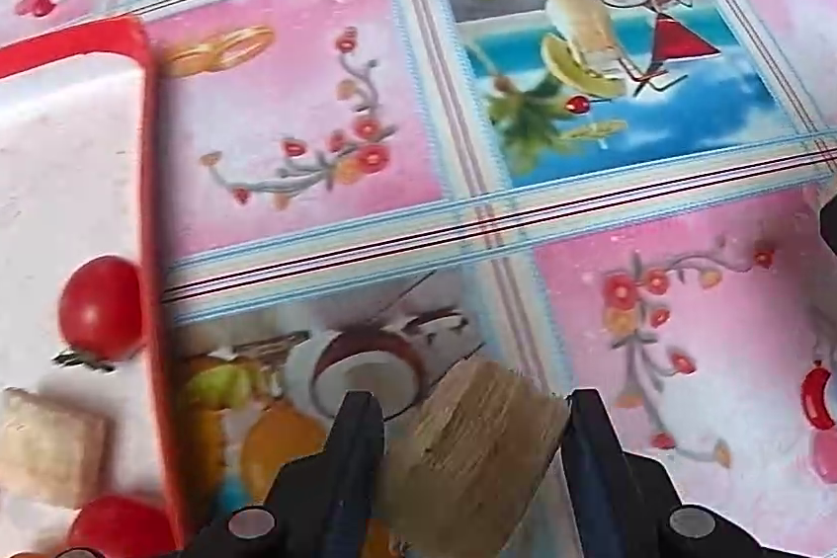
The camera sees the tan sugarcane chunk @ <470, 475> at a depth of 4 in.
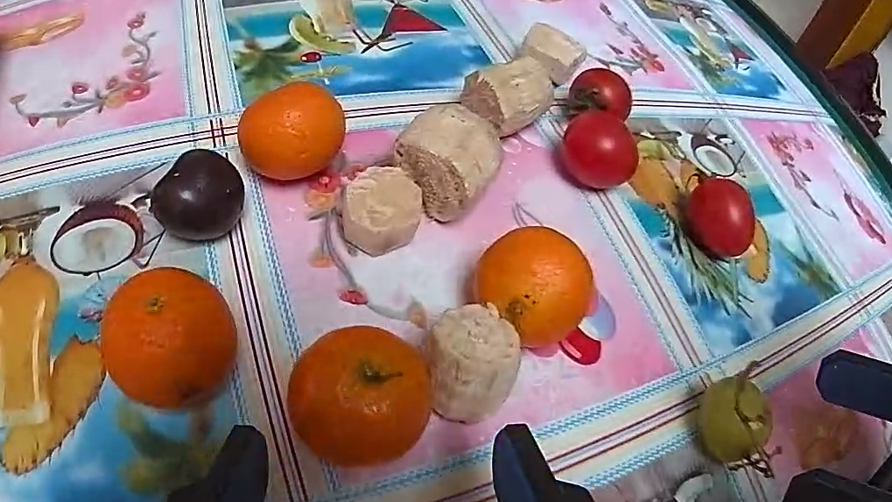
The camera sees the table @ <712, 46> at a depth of 13 in.
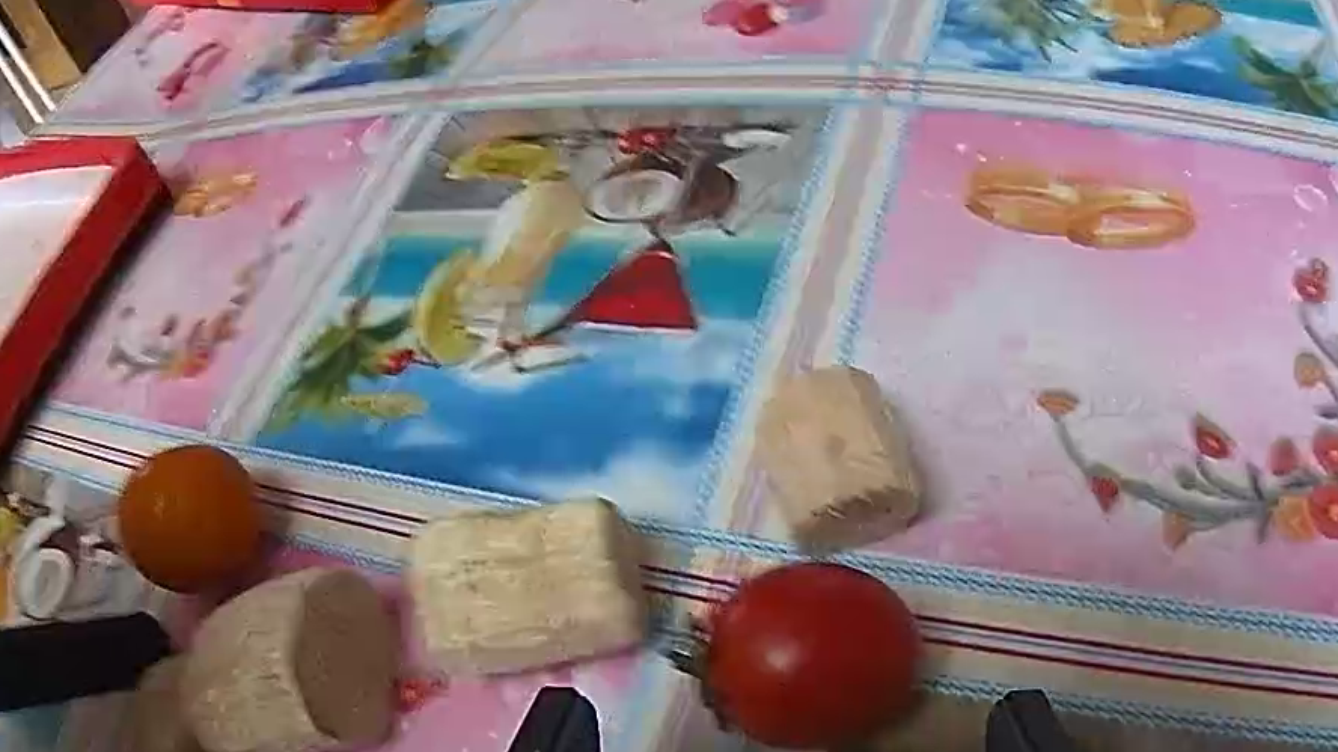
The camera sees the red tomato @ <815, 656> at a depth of 5 in.
